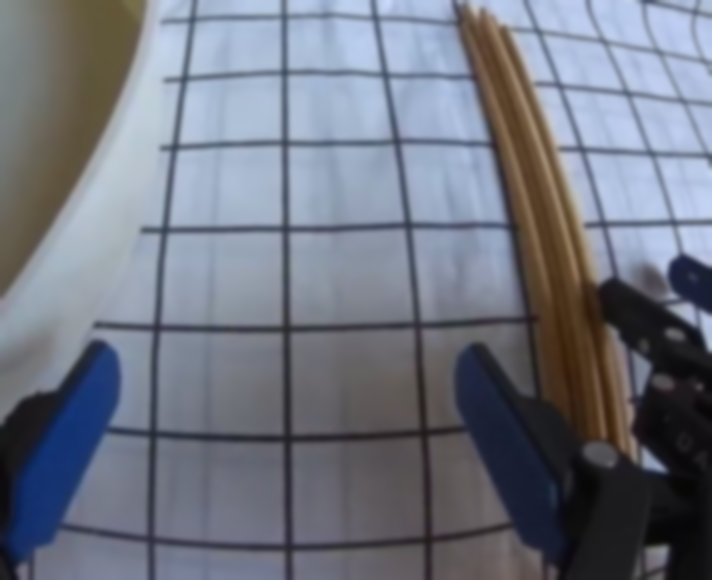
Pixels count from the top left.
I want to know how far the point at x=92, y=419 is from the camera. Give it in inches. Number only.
3.7
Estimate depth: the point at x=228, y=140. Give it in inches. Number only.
7.8
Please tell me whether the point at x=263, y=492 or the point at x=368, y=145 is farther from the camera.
point at x=368, y=145
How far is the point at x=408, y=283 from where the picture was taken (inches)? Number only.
7.4
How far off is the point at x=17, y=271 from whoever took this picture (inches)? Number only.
5.8
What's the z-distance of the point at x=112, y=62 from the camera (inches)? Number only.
7.0
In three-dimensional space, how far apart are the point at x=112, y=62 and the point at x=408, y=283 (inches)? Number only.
6.0
